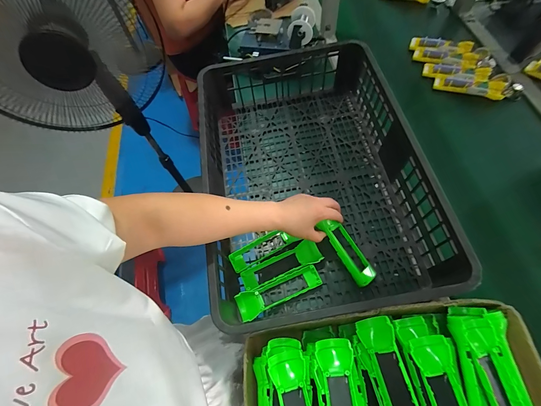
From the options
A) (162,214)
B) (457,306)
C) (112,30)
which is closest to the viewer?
(162,214)

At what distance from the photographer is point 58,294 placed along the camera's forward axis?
0.626ft

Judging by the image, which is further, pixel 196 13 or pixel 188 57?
pixel 188 57

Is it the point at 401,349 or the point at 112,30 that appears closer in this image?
the point at 401,349

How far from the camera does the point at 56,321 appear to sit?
182mm

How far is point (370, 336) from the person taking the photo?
40.4cm

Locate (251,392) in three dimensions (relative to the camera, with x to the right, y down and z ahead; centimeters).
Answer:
(-3.1, 30.2, 42.8)

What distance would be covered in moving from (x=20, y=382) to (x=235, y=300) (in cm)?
37.1

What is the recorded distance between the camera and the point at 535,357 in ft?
1.283

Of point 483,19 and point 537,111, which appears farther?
point 483,19

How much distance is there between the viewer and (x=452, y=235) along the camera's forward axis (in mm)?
438

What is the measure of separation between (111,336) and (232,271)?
1.071ft

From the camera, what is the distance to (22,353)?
16.3cm

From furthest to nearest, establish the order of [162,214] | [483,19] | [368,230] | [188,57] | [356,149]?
[188,57], [483,19], [356,149], [368,230], [162,214]

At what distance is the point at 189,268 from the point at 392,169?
109.1 centimetres

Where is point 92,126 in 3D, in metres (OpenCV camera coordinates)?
(-0.490, -0.211, 0.739)

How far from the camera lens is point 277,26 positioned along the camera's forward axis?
78.2 cm

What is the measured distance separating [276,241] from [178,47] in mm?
1031

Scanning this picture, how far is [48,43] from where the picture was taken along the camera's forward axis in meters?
0.544

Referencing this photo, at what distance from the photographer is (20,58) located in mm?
566

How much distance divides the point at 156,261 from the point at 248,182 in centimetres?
94.6

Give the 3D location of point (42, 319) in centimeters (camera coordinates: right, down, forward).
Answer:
(-15.0, 7.7, 17.7)

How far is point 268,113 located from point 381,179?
35.0 centimetres
